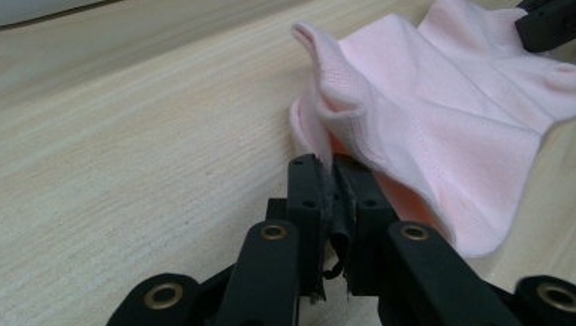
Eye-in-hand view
<question>Distance of pixel [141, 199] from the lens?</question>
<answer>about 107 mm</answer>
<question>Which of these two is further from the camera: pixel [317, 129], pixel [521, 71]?</question>
<answer>pixel [521, 71]</answer>
<question>In three-dimensional space, how far apart are pixel [141, 199] and pixel [412, 18]?</question>
<answer>about 173 mm</answer>
<question>If you measured straight from pixel [317, 129] to pixel [439, 120] with a ruler, what would you get?</question>
<answer>about 47 mm</answer>
<question>Next, the distance between pixel [521, 71] and pixel [415, 219].</question>
<answer>about 131 mm</answer>
<question>how about pixel [412, 18], is it farther than 90 mm from the camera
Reply YES or NO.</question>
<answer>YES</answer>
<question>What's the camera's distance to pixel [457, 102]?</question>
<answer>about 131 mm</answer>
